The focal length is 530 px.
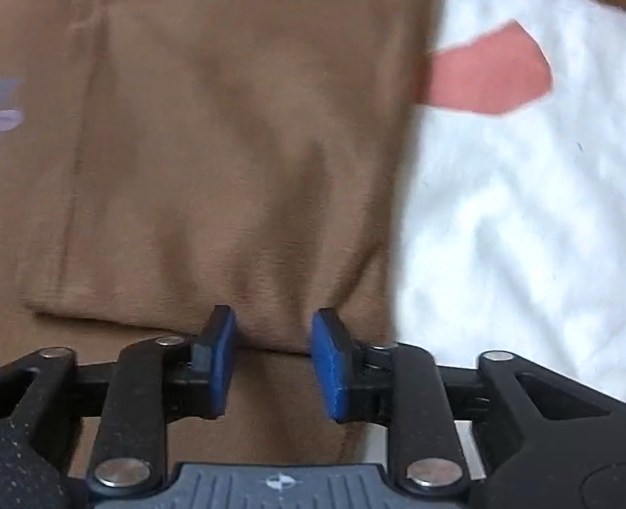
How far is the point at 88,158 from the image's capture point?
0.20 m

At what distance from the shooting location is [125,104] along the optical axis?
213 millimetres

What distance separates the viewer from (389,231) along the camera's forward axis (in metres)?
0.19

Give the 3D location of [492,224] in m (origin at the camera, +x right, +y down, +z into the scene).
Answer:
(0.068, -0.010, 0.193)

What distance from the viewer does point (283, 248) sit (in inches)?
7.17

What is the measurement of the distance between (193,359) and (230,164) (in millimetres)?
110

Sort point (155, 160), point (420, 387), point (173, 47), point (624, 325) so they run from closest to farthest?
point (420, 387), point (624, 325), point (155, 160), point (173, 47)

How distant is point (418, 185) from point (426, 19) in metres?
0.09

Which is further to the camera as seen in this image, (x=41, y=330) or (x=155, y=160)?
(x=155, y=160)

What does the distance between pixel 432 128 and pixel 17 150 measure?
0.591ft

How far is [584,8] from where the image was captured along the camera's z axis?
0.24 m

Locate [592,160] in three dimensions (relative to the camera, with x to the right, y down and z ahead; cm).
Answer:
(12.0, -3.7, 20.3)

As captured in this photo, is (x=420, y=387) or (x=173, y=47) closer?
(x=420, y=387)

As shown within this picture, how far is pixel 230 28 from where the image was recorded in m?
0.23

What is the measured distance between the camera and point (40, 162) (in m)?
0.20

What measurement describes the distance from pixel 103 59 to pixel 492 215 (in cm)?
18.8

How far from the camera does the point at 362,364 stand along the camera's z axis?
0.10 meters
